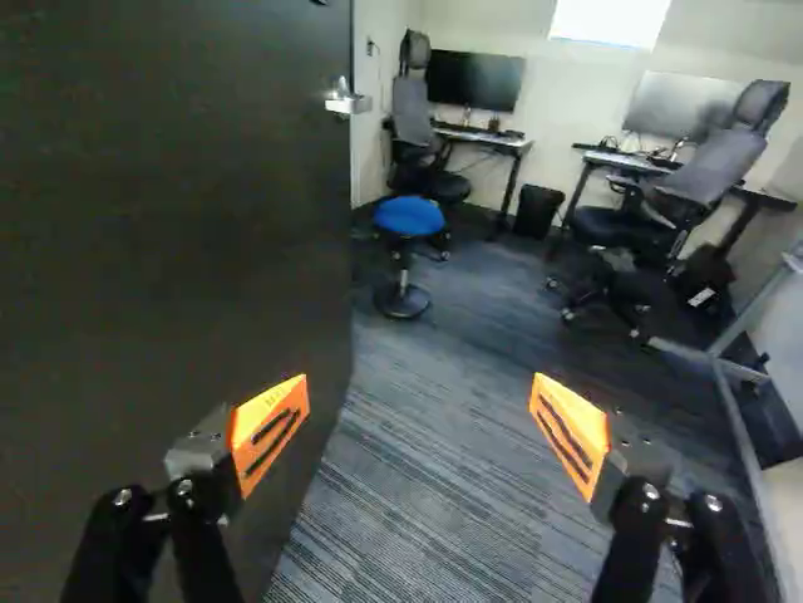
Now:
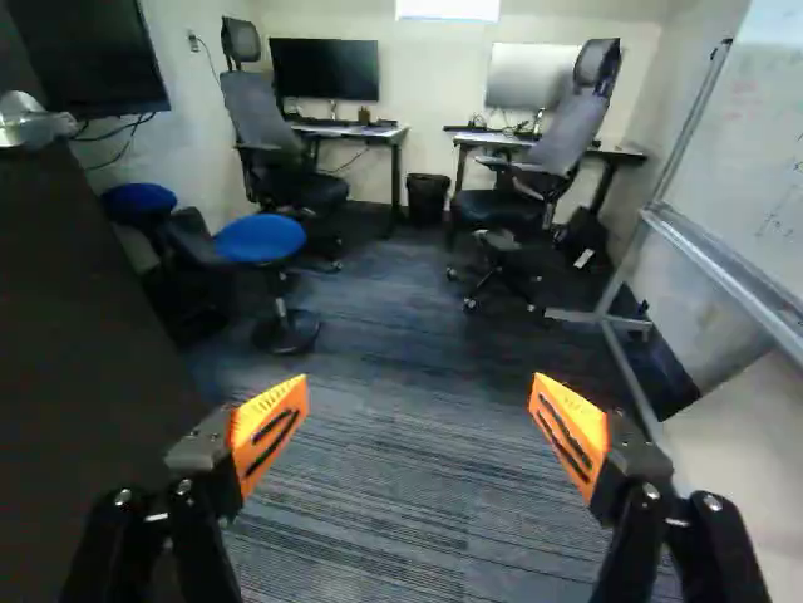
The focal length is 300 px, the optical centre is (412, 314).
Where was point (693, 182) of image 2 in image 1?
out of view
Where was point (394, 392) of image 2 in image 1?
[489, 373]
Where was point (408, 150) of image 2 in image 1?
[528, 162]
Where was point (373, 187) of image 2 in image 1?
[486, 192]
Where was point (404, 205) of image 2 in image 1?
[512, 214]
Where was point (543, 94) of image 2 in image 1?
[690, 125]
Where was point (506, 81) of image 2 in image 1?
[651, 107]
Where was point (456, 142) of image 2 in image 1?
[584, 159]
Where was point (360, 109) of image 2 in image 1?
[491, 119]
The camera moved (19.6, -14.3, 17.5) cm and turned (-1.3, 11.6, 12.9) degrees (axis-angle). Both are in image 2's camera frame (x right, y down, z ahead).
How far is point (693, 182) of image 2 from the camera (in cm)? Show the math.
Same point in image 1: out of view, so can't triangulate
Depth by eye ≈ 104.8 cm
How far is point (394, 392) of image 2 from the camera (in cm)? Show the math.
Same point in image 1: (489, 373)
Lens distortion: small
Corrected for the turn = (489, 373) rotated by (1.3, -11.6, -12.9) degrees = (437, 353)
Shift in x = 437 - 394 = 43 px
Pixels from centre = 437 - 412 = 25 px
Depth = (focal length * move right - pixels from centre * move ahead) / shift = (300 * 19.6 - 25 * 17.5) / 43 = (5880 - 437.5) / 43 = 5442.5 / 43 = 126.6 cm
